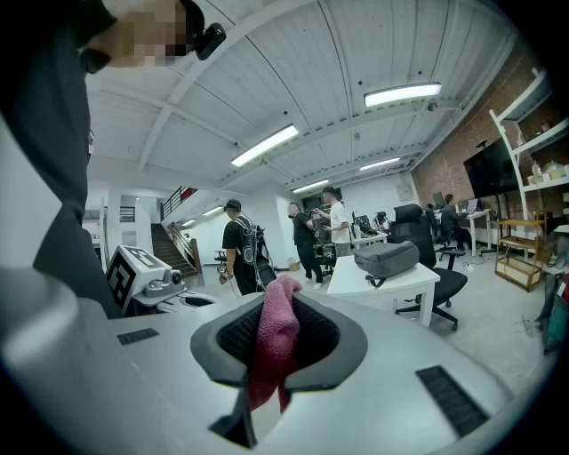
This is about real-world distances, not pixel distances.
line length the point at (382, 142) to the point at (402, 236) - 325.9 cm
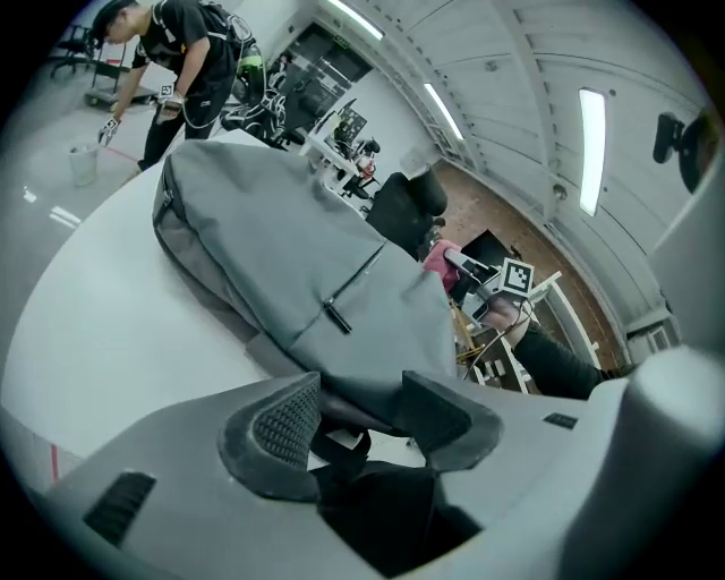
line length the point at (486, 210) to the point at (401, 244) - 326.4 cm
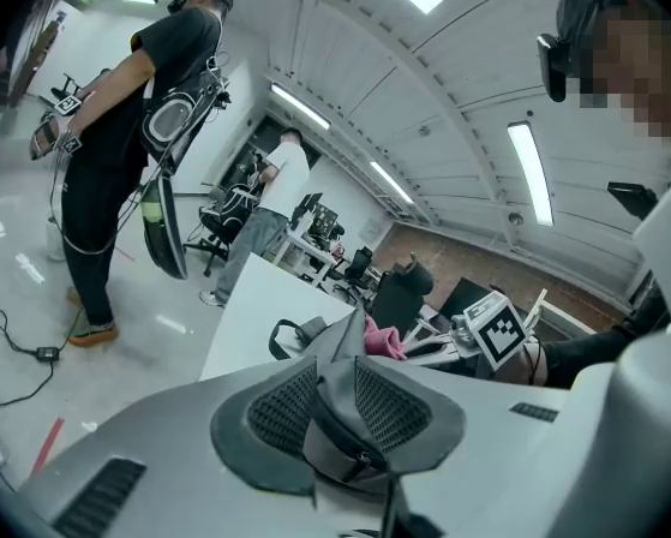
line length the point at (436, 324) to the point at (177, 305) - 365.9 cm
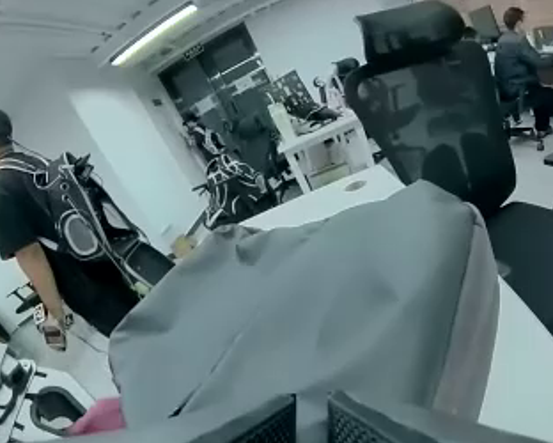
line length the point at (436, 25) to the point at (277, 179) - 287.2 cm
